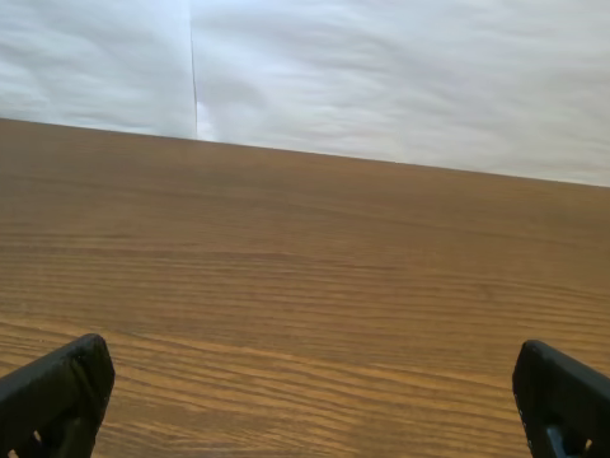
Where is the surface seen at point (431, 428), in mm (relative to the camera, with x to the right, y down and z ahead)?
(82, 129, 266)

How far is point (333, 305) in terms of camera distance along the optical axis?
0.358 meters

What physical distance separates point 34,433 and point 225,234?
0.367 metres

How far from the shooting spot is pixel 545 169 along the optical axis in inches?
23.96

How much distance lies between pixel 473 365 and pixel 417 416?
7.0cm

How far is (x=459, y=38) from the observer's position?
52.7 cm

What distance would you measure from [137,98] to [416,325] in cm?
52.0

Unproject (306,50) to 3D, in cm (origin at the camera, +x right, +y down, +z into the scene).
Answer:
(0.3, -23.8, 55.7)

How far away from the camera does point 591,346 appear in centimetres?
33.7

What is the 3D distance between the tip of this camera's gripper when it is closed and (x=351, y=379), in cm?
21.1

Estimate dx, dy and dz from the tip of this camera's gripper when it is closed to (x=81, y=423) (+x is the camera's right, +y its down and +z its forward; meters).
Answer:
(-0.049, 0.010, -0.011)

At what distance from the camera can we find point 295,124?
2.021ft

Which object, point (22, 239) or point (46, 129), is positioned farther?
point (46, 129)

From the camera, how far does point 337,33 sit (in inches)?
21.31

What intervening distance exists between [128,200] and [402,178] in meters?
0.357

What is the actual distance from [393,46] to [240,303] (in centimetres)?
39.3

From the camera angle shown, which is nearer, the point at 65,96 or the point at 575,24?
the point at 575,24

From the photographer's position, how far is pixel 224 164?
0.580 metres

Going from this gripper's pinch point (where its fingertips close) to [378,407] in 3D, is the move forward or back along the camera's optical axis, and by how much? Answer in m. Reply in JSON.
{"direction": "forward", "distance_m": 0.177}

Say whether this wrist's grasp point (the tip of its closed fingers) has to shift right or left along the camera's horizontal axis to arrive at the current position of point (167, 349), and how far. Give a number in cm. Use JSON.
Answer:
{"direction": "left", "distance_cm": 10.3}

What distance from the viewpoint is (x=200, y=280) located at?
0.375 metres

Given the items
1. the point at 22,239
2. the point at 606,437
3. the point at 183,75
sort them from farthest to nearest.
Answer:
1. the point at 183,75
2. the point at 22,239
3. the point at 606,437

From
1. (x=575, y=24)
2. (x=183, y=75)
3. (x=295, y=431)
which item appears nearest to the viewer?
(x=295, y=431)

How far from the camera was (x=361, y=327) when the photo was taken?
0.338 meters

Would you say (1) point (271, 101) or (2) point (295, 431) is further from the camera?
(1) point (271, 101)

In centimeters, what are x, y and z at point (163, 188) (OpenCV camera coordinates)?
(-17.3, -4.9, 51.3)

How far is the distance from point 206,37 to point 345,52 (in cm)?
18.8
